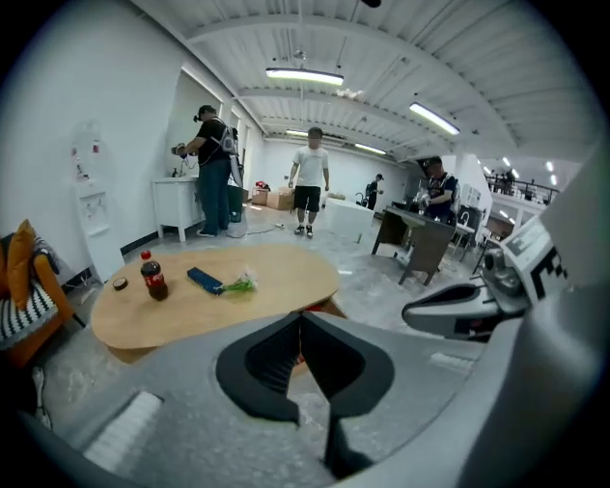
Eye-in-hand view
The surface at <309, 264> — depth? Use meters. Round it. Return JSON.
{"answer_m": 0.70}
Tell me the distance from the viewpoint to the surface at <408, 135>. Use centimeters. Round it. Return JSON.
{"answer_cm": 310}
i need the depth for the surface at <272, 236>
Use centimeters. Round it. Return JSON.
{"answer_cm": 219}
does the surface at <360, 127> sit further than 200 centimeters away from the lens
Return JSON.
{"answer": true}
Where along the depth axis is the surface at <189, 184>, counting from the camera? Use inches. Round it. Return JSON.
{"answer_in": 57}
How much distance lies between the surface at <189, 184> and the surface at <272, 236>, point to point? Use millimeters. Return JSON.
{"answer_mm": 1350}
